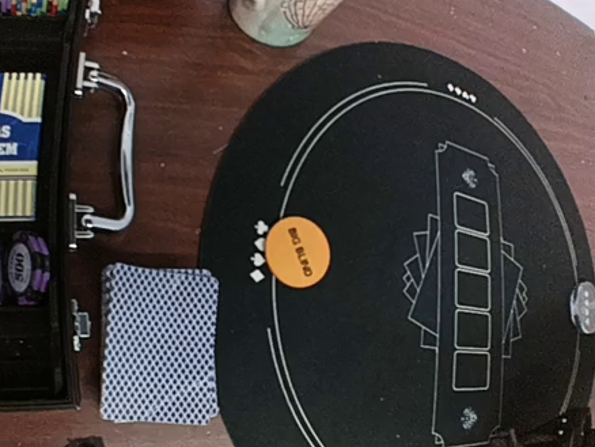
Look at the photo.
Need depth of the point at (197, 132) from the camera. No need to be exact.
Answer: I'd estimate 31 cm.
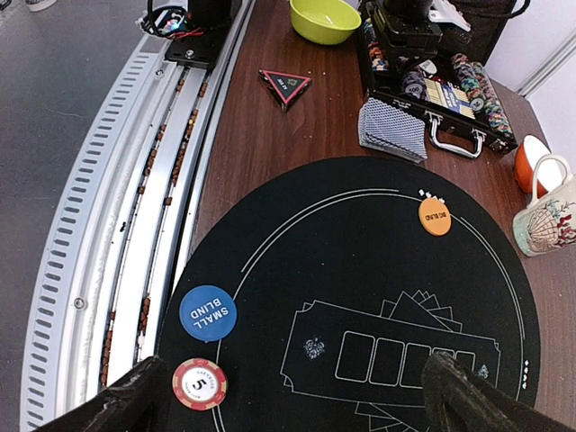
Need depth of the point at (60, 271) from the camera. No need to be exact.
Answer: I'd estimate 22 cm.
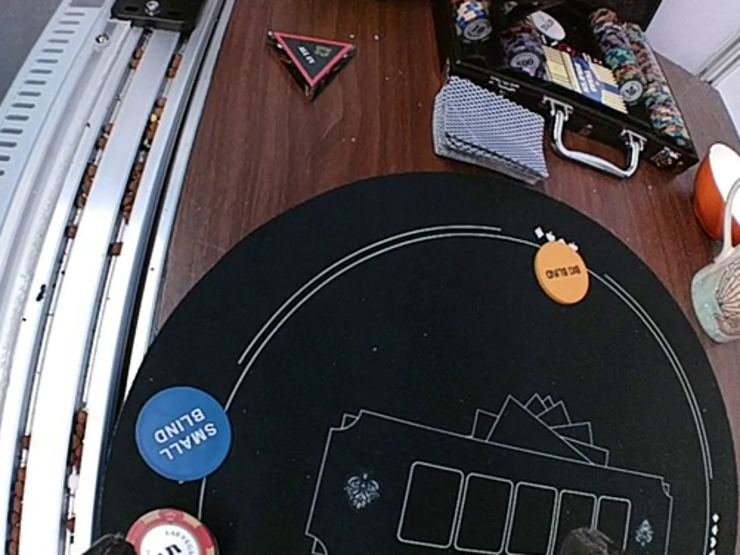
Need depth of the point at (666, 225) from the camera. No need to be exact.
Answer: I'd estimate 43 cm.
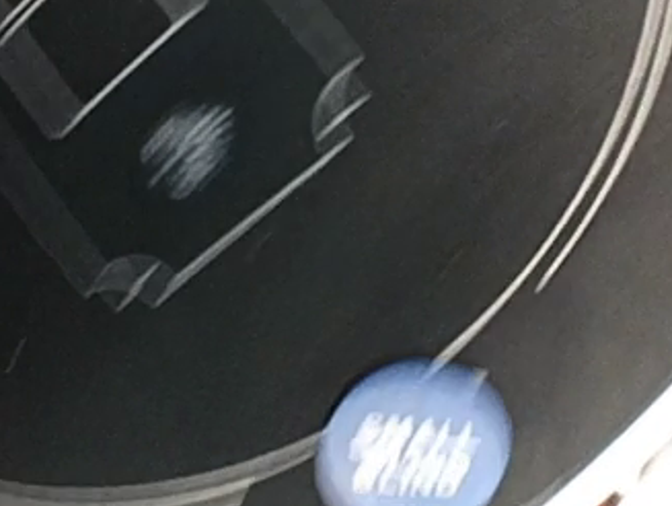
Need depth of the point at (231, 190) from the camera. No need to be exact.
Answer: I'd estimate 17 cm.
